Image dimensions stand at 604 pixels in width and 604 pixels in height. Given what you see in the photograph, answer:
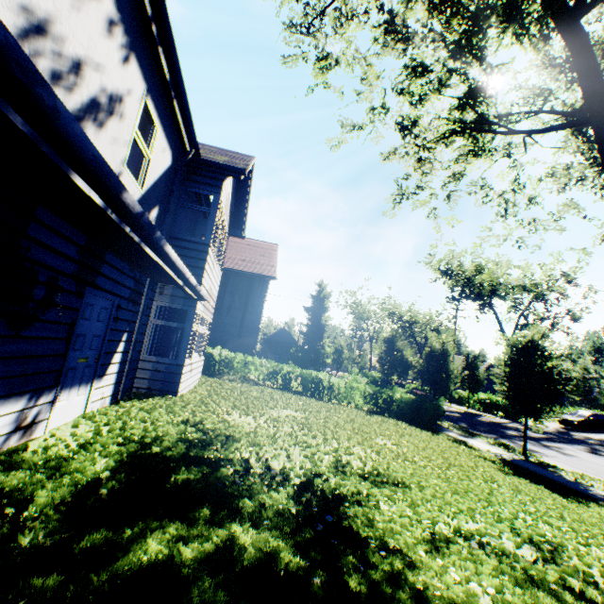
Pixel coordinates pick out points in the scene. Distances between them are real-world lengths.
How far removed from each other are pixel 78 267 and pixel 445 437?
17.2m

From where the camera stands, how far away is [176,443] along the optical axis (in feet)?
15.8

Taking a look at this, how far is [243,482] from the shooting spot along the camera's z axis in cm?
428

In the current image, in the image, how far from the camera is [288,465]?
215 inches

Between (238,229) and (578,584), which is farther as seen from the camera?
(238,229)

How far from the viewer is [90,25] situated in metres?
3.86

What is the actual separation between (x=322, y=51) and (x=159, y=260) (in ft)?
42.6

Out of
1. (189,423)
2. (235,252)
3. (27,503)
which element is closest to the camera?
(27,503)

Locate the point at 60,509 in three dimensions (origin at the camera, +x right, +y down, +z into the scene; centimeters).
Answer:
(-223, 191, 279)

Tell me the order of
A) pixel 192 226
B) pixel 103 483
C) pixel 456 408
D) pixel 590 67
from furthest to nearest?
pixel 456 408
pixel 192 226
pixel 590 67
pixel 103 483

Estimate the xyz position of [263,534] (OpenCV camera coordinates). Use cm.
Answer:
(-39, 237, 307)

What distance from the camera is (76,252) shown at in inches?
175

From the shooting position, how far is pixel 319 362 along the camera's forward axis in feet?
139

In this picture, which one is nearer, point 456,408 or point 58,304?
point 58,304

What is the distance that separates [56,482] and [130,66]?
6064 millimetres

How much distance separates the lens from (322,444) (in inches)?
294

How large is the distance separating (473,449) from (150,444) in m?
15.0

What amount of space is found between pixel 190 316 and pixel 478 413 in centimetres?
3284

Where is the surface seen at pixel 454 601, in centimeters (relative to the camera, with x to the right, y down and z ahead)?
(135, 266, 268)

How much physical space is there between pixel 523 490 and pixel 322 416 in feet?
20.8

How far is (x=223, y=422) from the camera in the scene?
687 centimetres

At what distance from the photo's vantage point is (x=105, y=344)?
5867mm
